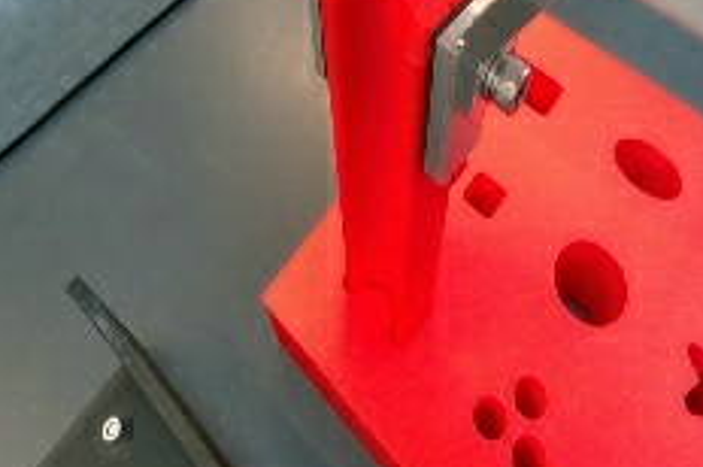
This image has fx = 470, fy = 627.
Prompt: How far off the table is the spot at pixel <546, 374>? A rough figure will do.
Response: 2 inches

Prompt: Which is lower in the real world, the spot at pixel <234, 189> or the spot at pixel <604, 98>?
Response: the spot at pixel <234, 189>

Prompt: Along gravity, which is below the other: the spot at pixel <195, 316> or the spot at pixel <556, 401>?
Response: the spot at pixel <195, 316>

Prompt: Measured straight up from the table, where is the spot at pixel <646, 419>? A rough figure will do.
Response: 2 inches

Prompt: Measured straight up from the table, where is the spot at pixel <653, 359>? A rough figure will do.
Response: 2 inches

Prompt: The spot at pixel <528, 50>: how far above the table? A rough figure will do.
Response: 2 inches

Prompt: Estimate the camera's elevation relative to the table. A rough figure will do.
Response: 10 inches

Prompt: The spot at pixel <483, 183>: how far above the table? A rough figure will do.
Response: 2 inches

